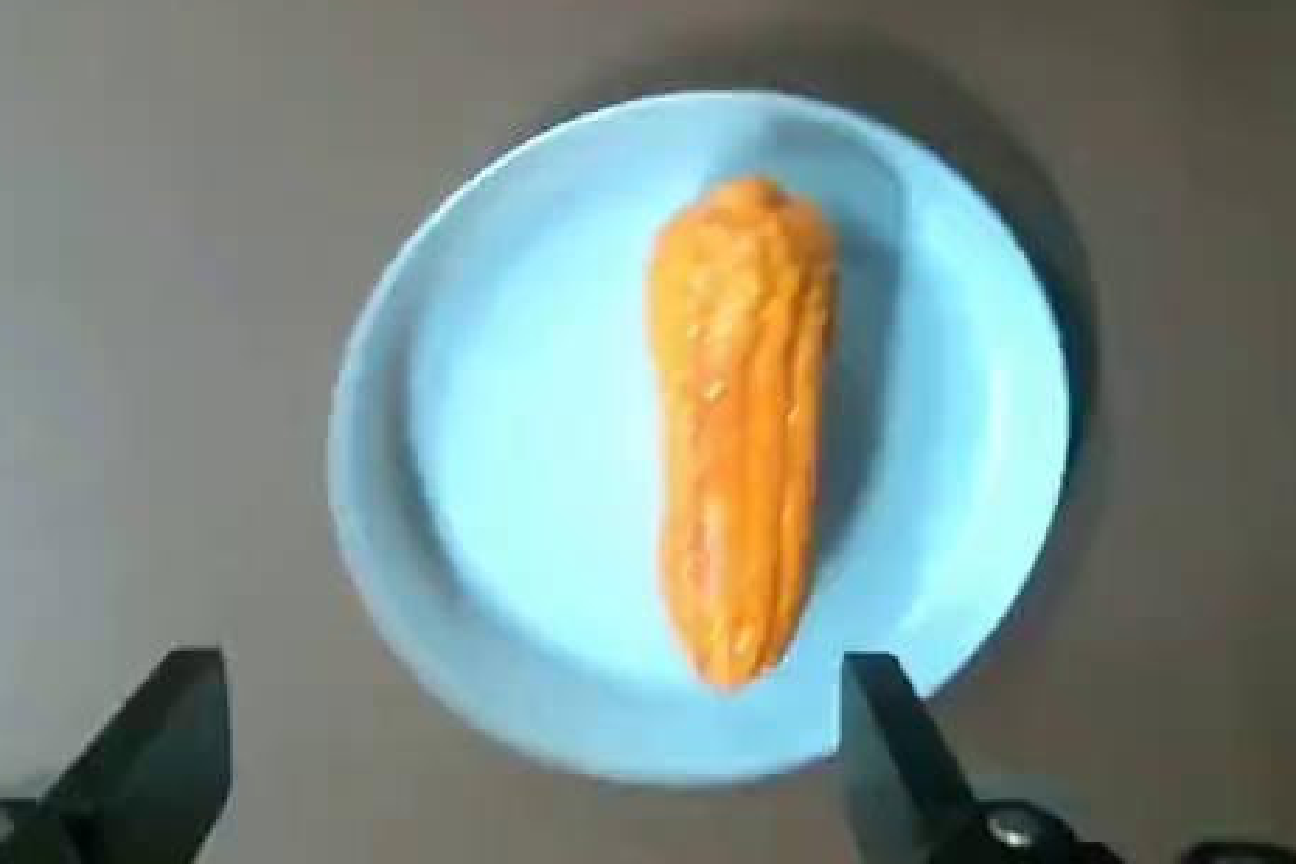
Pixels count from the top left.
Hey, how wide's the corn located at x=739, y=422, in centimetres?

3.6cm

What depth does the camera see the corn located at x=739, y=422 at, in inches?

9.7in

